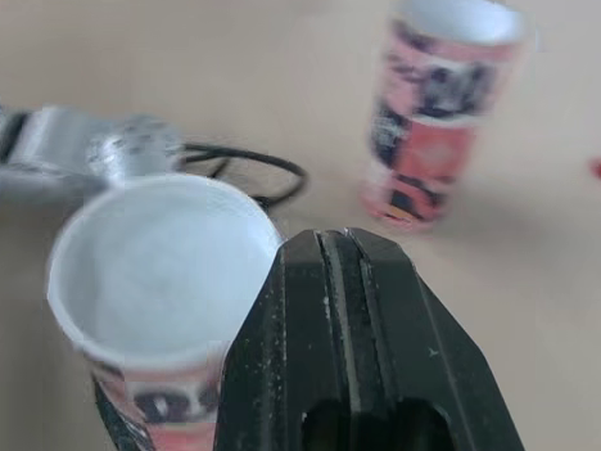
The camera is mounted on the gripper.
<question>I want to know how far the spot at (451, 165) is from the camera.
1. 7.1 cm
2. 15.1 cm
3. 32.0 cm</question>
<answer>3.</answer>
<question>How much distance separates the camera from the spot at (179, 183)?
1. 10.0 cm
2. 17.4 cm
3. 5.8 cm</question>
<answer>2.</answer>
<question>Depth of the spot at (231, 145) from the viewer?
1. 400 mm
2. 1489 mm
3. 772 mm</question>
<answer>1.</answer>
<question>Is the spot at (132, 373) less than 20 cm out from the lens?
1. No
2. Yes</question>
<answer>2.</answer>
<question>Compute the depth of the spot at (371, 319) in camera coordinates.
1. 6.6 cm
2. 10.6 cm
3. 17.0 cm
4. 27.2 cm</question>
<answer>1.</answer>
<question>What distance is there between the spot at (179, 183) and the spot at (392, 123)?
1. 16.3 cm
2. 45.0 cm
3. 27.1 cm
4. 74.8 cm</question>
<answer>1.</answer>
